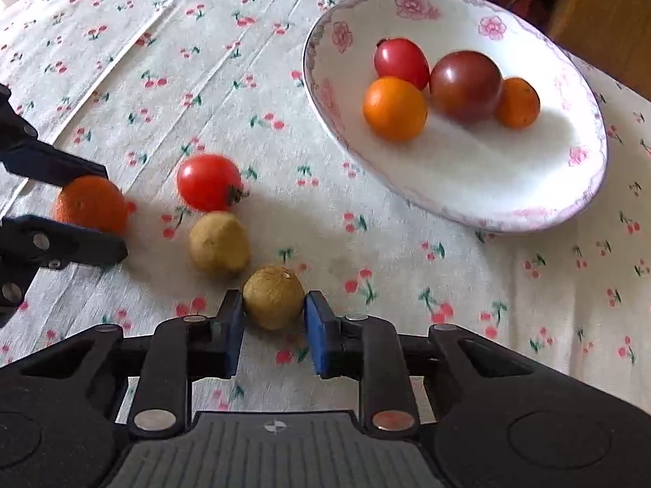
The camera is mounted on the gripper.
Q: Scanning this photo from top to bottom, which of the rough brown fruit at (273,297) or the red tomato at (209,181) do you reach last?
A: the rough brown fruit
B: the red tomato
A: A
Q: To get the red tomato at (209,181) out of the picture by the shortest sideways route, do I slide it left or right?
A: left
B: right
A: A
